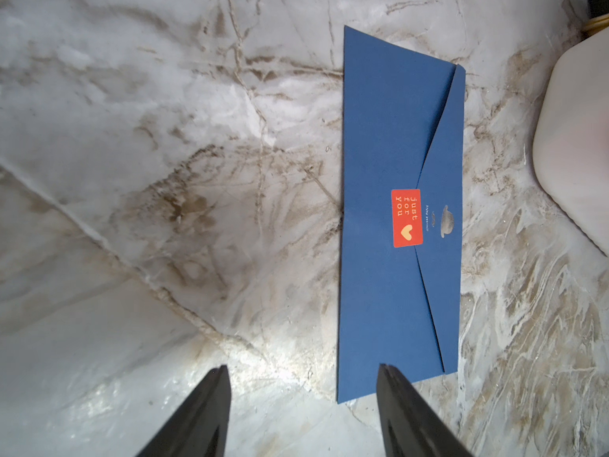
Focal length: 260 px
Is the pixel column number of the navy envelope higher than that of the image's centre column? yes
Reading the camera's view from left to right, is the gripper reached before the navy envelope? yes
